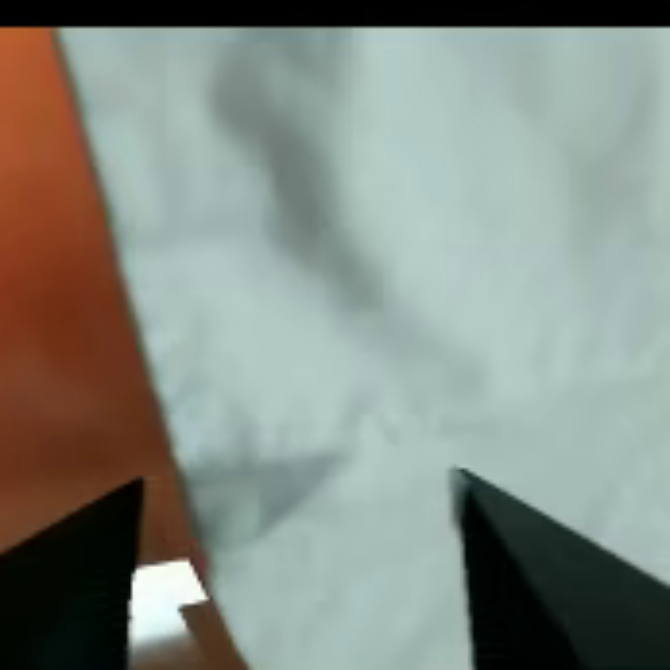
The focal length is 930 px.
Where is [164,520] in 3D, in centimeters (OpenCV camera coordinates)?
(-3.5, 3.8, 18.9)

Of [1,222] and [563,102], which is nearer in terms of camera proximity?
[1,222]

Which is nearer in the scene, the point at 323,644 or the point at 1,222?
the point at 1,222

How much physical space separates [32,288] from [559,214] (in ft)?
0.410

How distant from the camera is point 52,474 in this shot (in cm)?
17.0

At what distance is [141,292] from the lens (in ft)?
0.546

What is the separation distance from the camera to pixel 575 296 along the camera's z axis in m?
0.237

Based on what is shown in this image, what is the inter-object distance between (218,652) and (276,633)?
0.016 metres

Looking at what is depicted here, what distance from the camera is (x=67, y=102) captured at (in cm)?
14.5

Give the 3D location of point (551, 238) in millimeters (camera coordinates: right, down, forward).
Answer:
(51, -23, 223)

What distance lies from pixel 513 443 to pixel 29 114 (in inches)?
6.10

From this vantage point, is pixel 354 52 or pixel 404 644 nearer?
pixel 354 52

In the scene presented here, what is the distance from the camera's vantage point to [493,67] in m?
0.193

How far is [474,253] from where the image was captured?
0.692 feet

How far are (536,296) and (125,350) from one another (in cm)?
10.7

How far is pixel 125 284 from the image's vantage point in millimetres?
163

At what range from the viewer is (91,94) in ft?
0.483

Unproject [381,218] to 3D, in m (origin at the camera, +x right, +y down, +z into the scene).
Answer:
(0.009, -0.024, 0.192)

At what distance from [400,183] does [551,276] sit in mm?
57

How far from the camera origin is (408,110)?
18.5cm

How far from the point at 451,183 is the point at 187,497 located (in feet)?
0.282
